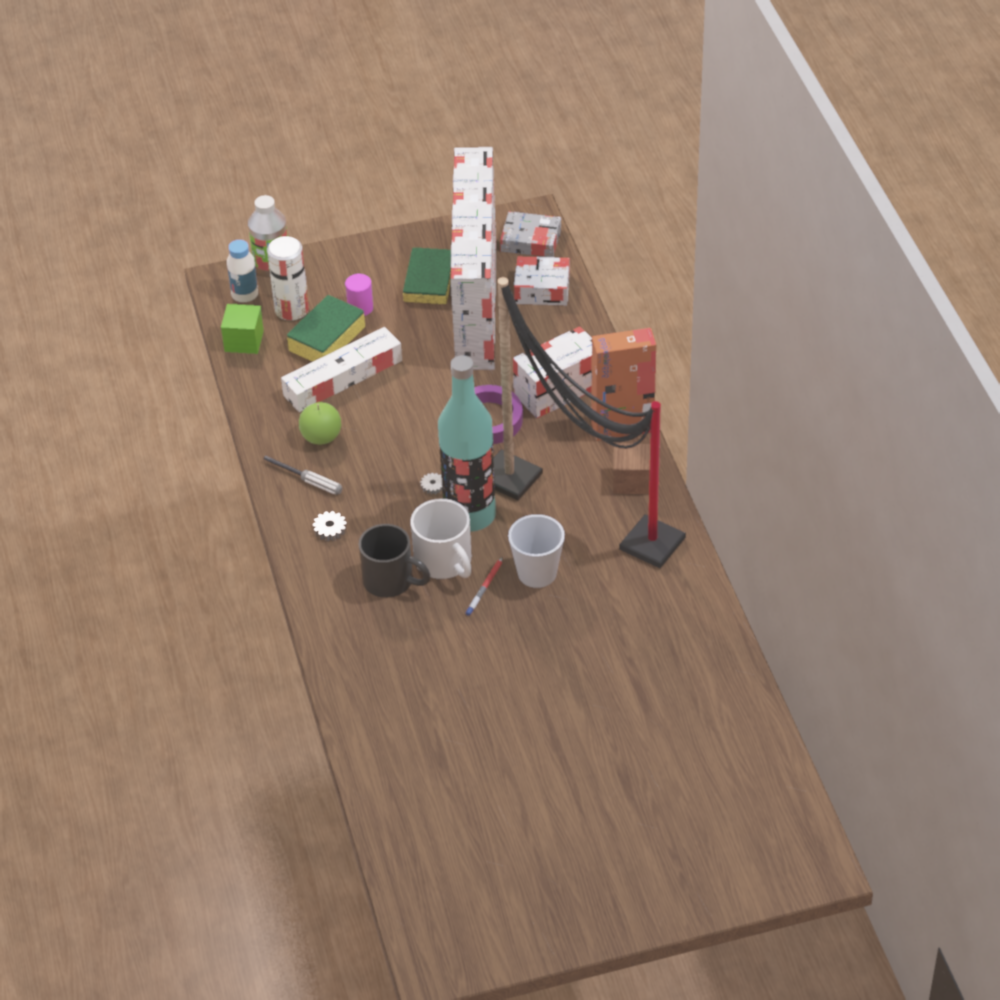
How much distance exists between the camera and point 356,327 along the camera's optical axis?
12.929 ft

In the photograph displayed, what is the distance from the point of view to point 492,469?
360.8cm

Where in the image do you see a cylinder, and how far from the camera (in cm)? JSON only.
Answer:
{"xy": [360, 292], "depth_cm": 394.6}

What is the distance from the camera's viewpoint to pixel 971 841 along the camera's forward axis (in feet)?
11.857

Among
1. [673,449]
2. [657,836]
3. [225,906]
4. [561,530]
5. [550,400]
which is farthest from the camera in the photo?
[673,449]

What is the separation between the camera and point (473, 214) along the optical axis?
3.853 m

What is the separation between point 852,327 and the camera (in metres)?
3.632

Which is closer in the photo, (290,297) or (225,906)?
(290,297)

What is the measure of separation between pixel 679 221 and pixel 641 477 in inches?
72.81

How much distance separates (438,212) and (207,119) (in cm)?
62.4

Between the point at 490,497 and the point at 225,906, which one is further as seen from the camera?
the point at 225,906

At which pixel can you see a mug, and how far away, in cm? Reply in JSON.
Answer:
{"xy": [442, 538], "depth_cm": 365.3}

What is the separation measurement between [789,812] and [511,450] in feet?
2.317

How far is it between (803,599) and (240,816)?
104.5cm

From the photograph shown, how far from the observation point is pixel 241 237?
5435 millimetres

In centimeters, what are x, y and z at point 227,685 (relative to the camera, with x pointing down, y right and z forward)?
(33.6, -49.3, 459.6)

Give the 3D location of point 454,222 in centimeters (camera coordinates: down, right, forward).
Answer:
(-42.0, -6.9, 384.2)

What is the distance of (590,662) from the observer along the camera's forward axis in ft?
11.462

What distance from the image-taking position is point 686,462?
494.6 cm
